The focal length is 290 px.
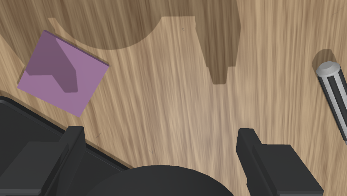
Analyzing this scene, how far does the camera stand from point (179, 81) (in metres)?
0.205

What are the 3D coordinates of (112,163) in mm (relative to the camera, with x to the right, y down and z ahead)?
(-47, 51, 223)

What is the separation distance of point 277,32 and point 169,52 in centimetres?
7.4

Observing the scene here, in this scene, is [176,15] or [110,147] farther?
[110,147]

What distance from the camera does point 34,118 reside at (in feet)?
0.662

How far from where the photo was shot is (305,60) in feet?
0.673

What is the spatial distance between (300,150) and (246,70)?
9.0 centimetres

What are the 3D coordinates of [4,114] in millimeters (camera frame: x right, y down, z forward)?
(-116, 11, 197)

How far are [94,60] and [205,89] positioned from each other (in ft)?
0.261

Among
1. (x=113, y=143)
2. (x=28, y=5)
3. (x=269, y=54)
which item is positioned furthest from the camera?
(x=113, y=143)

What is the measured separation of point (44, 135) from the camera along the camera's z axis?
0.677ft

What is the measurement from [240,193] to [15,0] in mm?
227

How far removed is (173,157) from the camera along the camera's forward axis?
9.19 inches

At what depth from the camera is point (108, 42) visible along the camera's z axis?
0.621 ft

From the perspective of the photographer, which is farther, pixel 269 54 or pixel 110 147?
pixel 110 147

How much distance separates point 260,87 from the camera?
0.211 meters

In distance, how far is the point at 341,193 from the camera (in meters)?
0.265
